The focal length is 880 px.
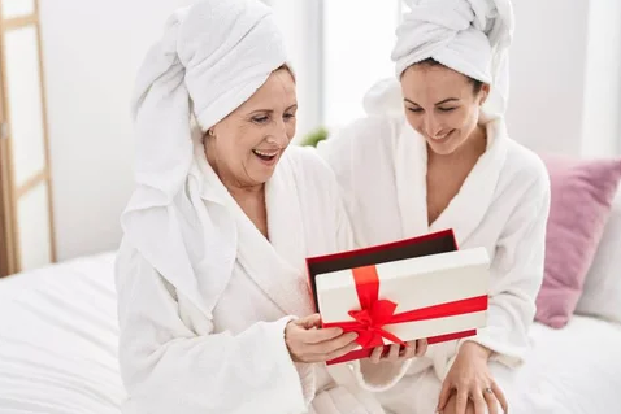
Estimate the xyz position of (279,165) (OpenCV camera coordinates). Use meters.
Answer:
(-0.06, -0.08, 1.76)

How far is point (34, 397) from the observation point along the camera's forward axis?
1.82m

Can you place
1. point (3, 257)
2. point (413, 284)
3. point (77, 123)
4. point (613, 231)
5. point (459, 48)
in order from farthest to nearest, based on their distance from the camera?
point (77, 123)
point (3, 257)
point (613, 231)
point (459, 48)
point (413, 284)

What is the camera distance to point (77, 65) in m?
3.34

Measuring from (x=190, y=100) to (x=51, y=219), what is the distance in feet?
5.98

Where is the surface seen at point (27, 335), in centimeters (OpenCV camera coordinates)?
(-67, 30, 209)

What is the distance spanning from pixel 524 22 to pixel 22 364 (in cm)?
170

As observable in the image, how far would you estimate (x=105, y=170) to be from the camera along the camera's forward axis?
3497 mm

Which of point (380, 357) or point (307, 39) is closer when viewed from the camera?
point (380, 357)

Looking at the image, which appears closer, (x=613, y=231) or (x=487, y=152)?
(x=487, y=152)

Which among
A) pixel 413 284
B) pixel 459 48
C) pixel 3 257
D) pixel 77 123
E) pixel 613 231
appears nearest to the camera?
pixel 413 284

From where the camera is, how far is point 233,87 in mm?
1548

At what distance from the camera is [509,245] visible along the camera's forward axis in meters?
1.89

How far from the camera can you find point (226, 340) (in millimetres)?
1551

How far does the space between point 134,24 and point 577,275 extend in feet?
6.65

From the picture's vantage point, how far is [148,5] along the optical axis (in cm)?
350

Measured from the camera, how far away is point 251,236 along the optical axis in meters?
1.64

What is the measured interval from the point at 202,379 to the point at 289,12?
228 centimetres

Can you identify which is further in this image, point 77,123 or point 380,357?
point 77,123

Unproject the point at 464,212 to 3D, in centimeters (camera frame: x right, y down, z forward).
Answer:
(33, 1, 188)

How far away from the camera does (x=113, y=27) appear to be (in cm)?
341

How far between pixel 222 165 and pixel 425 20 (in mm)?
487

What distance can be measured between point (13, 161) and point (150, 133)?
4.63 ft
